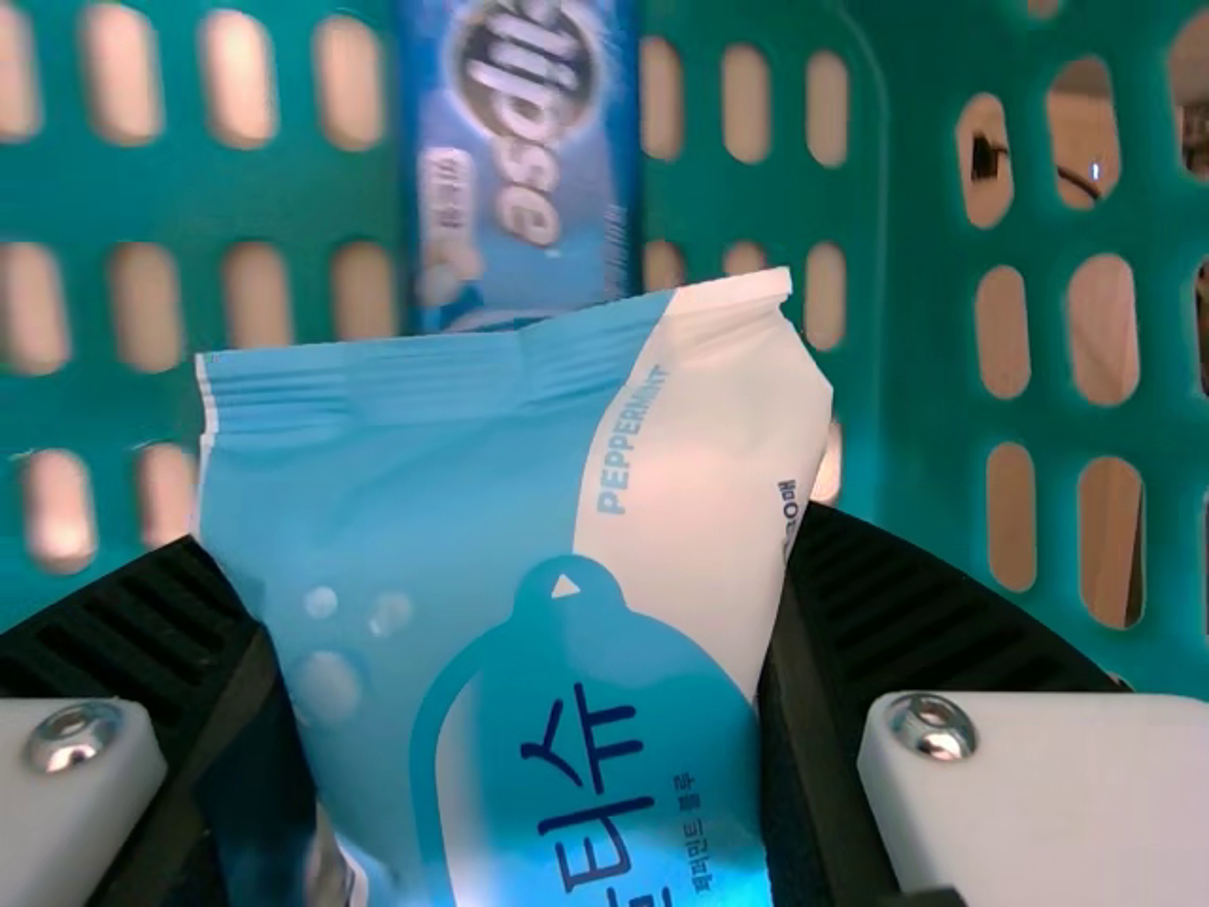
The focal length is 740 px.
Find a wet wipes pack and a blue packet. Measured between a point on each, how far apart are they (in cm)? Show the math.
Wet wipes pack: pixel (510, 624), depth ≈ 8.3 cm
Blue packet: pixel (520, 188), depth ≈ 11.2 cm
Difference across the image ≈ 5.9 cm
Depth difference = 11.2 − 8.3 = 2.9 cm
Straight-line distance = √(difference across the image² + depth difference²) = √(5.9² + 2.9²) = 6.6 cm
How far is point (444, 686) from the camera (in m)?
0.083
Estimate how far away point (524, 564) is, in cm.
8.3
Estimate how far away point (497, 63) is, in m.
0.109
